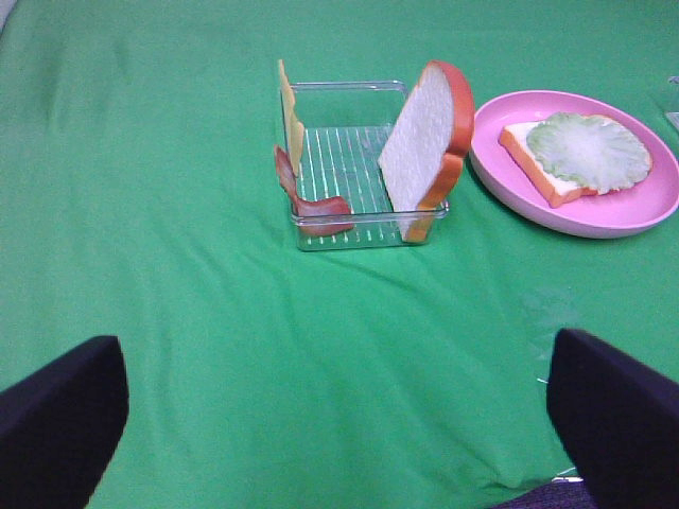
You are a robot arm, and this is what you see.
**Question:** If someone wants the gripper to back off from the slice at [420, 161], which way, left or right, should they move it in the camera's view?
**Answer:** left

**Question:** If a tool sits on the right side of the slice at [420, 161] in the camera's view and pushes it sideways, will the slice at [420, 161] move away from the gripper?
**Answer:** no

